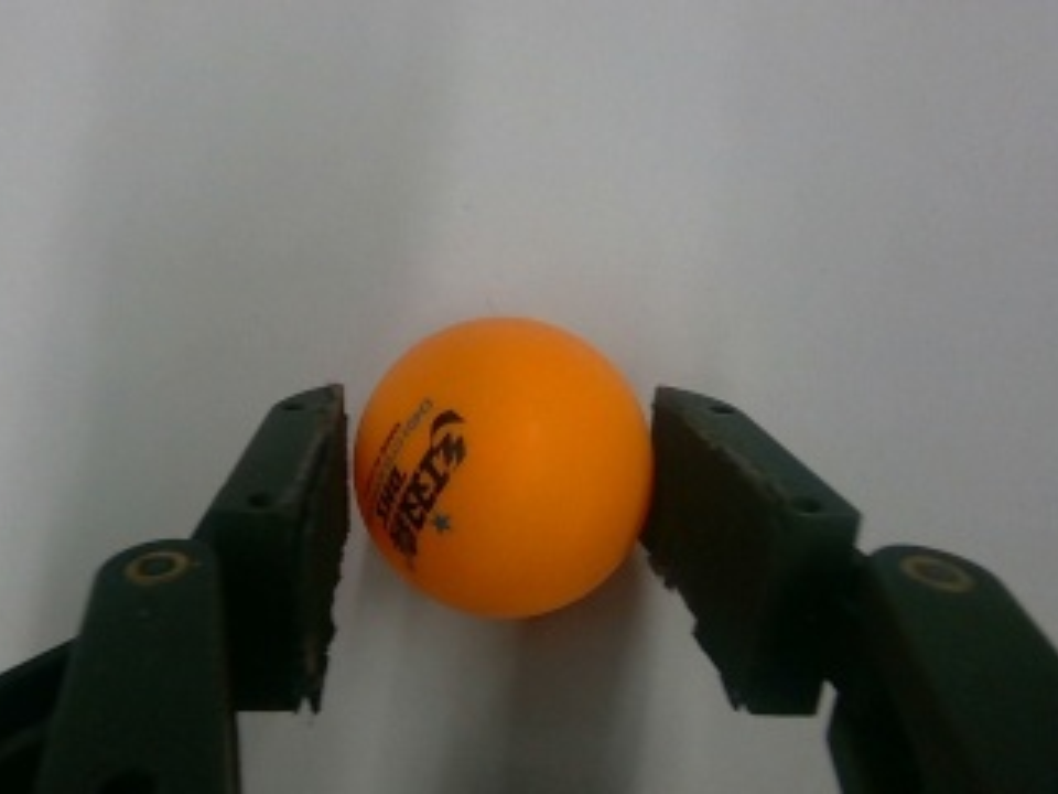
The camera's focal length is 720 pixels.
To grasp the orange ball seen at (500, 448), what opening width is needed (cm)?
It measures about 3.4 centimetres.
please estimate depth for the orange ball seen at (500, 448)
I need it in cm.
About 7.5 centimetres from the camera.
